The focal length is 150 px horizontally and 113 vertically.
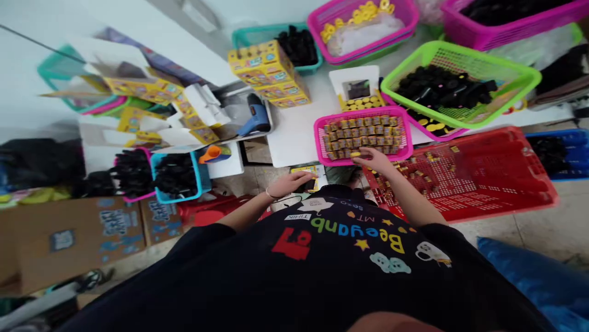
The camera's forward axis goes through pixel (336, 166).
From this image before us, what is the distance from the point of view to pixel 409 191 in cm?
36.1

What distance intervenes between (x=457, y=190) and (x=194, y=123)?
1518 mm

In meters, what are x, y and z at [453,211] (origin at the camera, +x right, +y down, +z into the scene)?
(0.517, 0.263, 0.646)

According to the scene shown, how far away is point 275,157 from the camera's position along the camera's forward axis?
27.31 inches

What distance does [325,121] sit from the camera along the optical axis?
60.4 cm

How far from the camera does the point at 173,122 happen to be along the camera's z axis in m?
0.780

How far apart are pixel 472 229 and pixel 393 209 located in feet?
4.257

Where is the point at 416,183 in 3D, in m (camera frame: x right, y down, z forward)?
(0.468, 0.128, 0.856)

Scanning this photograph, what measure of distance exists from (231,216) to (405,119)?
631 mm

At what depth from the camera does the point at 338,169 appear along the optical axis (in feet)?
3.705

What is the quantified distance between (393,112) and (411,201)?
1.337 ft

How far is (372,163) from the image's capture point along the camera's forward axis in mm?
431

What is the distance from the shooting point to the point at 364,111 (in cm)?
56.4

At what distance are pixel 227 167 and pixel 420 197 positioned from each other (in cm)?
90.8

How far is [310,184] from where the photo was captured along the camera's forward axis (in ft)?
1.291

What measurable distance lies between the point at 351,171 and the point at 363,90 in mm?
787

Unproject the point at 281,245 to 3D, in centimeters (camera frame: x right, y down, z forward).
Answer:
(-6.9, 12.8, 18.0)

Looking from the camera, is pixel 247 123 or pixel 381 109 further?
pixel 247 123

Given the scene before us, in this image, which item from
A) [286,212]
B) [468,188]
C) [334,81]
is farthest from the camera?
[468,188]

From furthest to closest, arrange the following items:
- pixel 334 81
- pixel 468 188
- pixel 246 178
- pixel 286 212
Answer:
1. pixel 246 178
2. pixel 468 188
3. pixel 334 81
4. pixel 286 212

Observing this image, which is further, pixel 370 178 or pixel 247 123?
pixel 247 123

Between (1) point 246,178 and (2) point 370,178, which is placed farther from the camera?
(1) point 246,178

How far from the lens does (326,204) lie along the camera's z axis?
0.925ft
